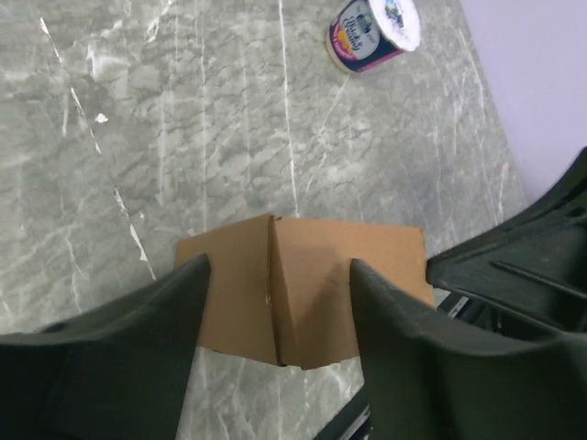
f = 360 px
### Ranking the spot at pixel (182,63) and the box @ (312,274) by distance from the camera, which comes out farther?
spot at pixel (182,63)

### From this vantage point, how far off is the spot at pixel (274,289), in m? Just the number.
0.140

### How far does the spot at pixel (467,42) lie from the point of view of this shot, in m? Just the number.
0.557

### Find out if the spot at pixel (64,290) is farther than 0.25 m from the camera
nope

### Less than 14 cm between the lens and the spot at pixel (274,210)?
nope

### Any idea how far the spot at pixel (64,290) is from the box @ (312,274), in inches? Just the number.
5.2

